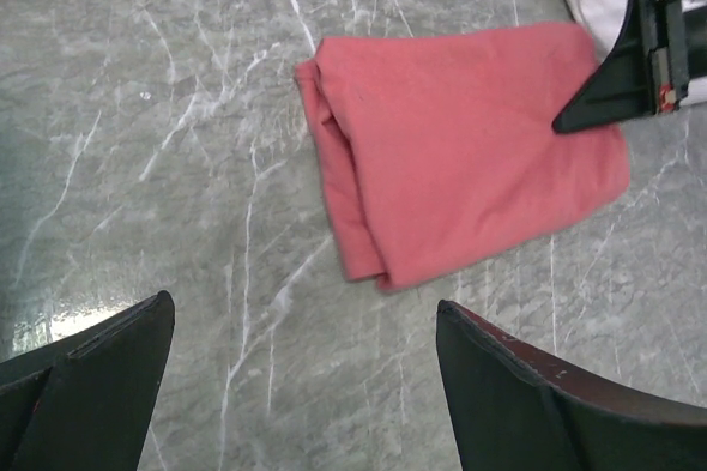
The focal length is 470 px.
- if the hand moves 50 cm straight ahead, does it still fall short of the red cloth @ (x=447, y=170)
Write 1 for yes and 0 for no.
= 0
- Identify whether the red cloth @ (x=447, y=170) is left or right of the gripper in the image.
= right
